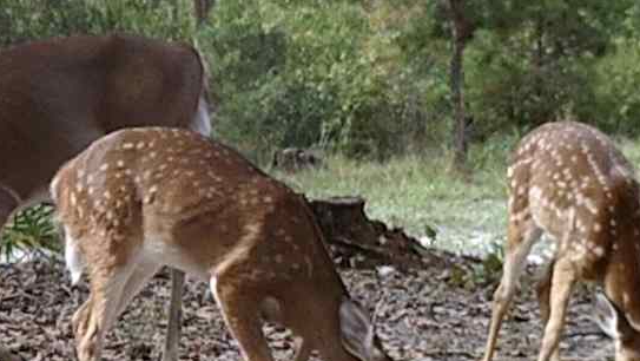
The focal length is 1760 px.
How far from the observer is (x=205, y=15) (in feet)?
83.7

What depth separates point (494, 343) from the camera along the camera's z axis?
6.63 metres

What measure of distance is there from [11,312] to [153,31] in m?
11.9

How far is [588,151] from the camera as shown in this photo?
6.58m

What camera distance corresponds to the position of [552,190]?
6524 mm

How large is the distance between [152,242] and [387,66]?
19901mm

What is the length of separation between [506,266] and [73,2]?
13.0m

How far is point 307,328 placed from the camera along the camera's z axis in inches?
219

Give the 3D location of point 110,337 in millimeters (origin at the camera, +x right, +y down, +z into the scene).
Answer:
(-1018, 764, 8519)

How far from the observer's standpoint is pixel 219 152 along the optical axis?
5.94 meters

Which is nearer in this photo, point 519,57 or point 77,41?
point 77,41

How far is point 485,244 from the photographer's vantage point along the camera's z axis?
1258cm

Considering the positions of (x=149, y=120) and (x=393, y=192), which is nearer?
(x=149, y=120)

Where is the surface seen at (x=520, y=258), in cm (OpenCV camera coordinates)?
(78, 30, 688)

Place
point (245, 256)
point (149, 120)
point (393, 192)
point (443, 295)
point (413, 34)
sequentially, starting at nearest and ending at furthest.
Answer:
1. point (245, 256)
2. point (149, 120)
3. point (443, 295)
4. point (393, 192)
5. point (413, 34)

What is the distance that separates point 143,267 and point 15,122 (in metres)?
1.74

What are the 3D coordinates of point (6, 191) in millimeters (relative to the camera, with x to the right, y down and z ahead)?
(-1308, 46, 7315)

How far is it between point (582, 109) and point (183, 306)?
17044 millimetres

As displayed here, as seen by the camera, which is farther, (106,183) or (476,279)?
(476,279)

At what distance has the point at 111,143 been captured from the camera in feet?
19.9

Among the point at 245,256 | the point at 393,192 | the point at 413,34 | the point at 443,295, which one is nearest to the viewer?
the point at 245,256

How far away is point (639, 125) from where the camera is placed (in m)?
29.1

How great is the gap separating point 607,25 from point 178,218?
19.5 meters
